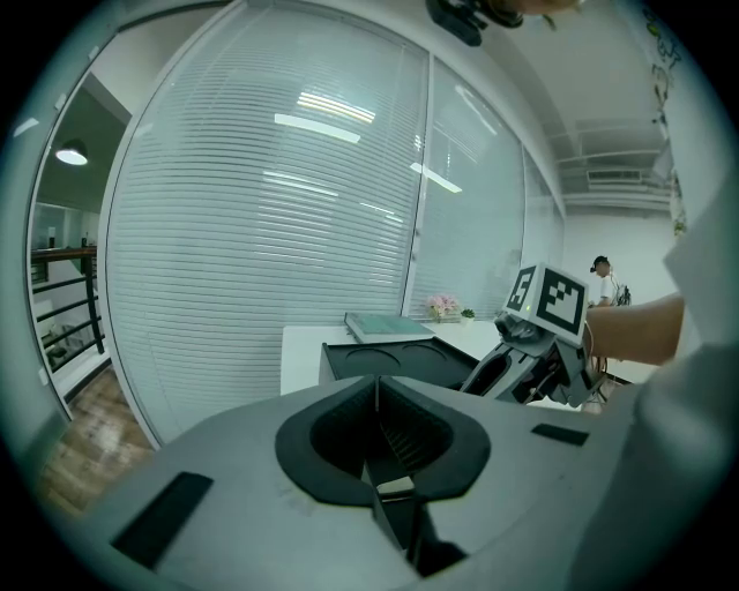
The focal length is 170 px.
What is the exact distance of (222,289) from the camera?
404mm

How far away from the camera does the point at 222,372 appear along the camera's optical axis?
43.2 cm

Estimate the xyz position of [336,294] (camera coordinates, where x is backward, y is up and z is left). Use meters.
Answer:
(-0.556, 0.000, 0.109)

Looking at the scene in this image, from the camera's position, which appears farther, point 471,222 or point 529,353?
point 471,222

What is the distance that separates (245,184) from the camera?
0.376 metres

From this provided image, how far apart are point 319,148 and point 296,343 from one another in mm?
580

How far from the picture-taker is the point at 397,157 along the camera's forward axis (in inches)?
21.64

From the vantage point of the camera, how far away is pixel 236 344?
1.454 feet

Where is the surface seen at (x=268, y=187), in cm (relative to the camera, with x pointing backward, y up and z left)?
(-40.7, 30.4, 28.8)

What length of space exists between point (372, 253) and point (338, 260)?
11.9 cm

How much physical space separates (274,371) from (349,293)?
363mm

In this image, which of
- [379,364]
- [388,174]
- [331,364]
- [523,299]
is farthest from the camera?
[388,174]

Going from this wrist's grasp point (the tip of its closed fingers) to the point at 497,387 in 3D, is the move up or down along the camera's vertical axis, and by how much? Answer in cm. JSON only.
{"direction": "down", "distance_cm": 4.1}

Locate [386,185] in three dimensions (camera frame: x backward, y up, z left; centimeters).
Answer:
(-55.5, 38.7, -5.6)

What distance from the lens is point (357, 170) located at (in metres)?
0.503

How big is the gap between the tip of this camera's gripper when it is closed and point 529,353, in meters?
0.154

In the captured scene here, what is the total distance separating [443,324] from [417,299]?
7.44 inches

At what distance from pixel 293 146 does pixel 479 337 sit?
950 millimetres

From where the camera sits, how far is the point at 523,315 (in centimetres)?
14.9

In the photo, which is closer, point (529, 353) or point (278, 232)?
point (529, 353)

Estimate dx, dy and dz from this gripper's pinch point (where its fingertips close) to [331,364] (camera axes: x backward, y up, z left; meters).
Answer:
(-0.115, -0.041, 0.060)

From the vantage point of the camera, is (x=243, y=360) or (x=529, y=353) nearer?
(x=529, y=353)

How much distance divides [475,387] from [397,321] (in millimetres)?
399

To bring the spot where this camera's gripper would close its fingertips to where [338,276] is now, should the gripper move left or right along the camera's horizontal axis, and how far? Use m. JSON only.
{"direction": "left", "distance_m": 0.108}

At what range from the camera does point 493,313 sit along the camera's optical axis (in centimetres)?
99.4

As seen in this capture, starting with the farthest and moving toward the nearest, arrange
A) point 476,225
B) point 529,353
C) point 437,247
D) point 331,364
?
point 476,225 > point 437,247 > point 331,364 > point 529,353

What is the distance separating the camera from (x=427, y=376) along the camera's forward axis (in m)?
0.233
